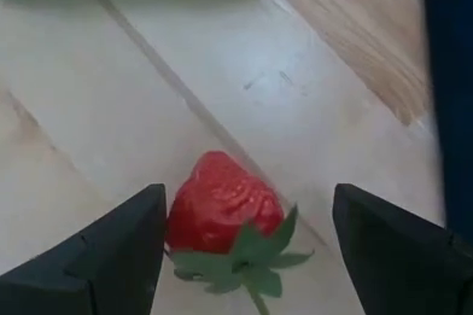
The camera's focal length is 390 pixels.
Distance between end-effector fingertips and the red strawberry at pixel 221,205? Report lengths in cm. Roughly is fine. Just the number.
1

